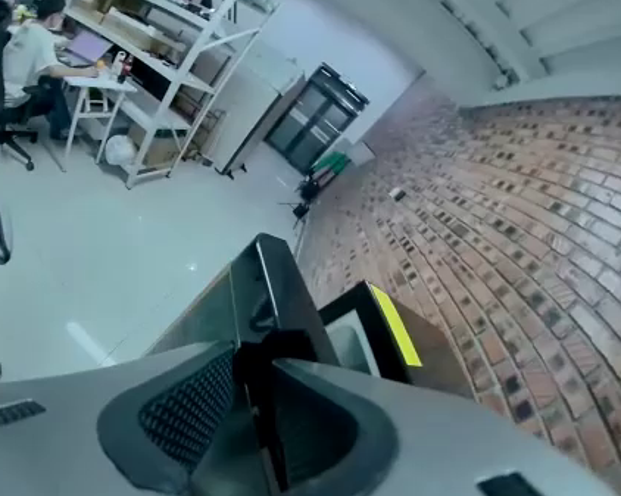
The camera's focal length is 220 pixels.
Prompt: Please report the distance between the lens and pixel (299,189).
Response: I'd estimate 5010 millimetres.

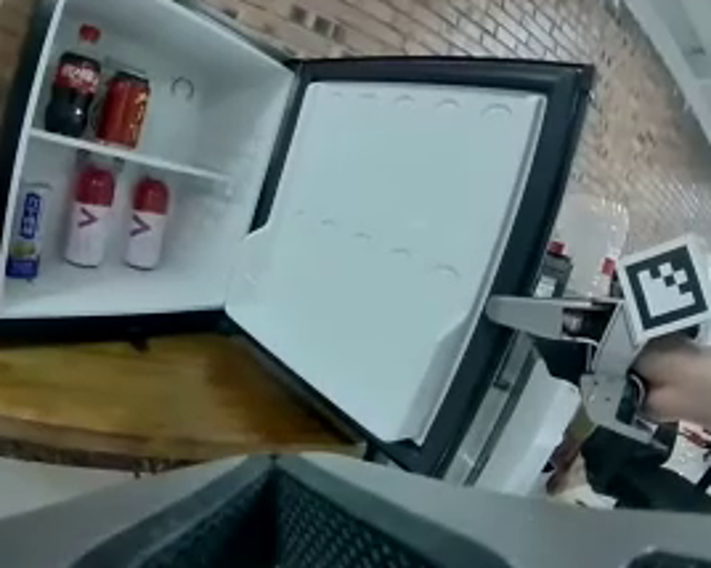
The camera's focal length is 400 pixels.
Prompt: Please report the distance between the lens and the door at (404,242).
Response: I'd estimate 471 millimetres.

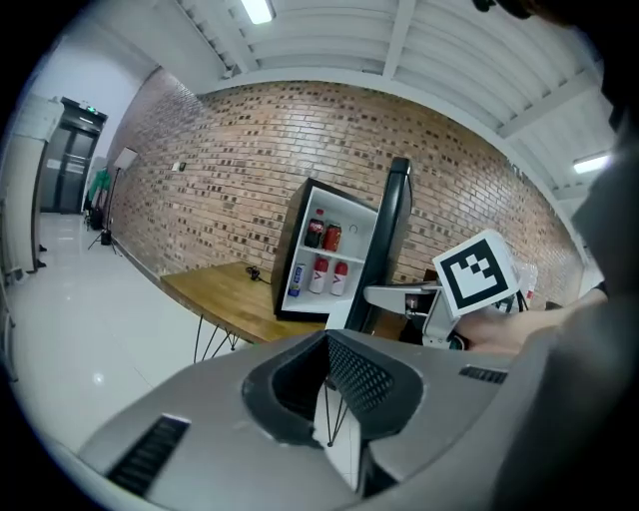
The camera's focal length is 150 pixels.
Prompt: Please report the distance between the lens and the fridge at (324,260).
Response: I'd estimate 696 millimetres.

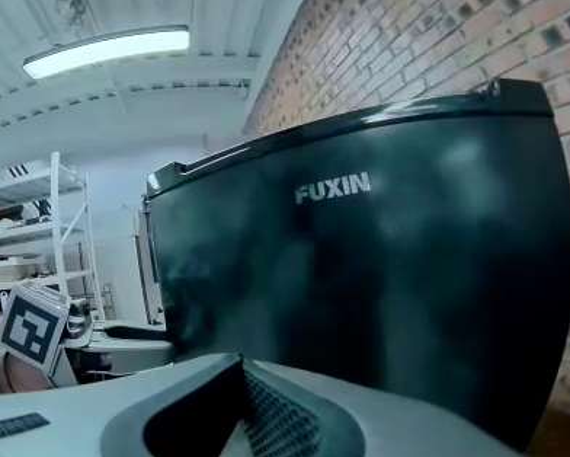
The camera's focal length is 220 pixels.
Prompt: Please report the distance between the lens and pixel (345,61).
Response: I'd estimate 881 millimetres.

